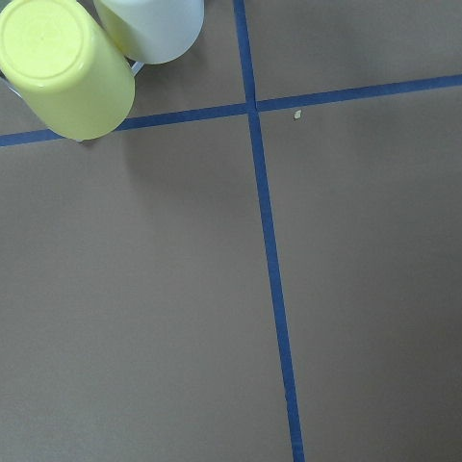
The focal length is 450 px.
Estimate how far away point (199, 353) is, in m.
0.394
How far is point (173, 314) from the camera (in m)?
0.394
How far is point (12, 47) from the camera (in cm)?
23.9
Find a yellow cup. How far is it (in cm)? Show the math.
Location: (55, 55)
Edge pixels: (22, 97), (103, 33)
Span in the image = √((103 - 22)² + (97 - 33)²) = 103 px
Real span ≈ 5.8 cm
Depth = focal length × real span / span in the image = 450 × 5.8 / 103 = 25.3 cm
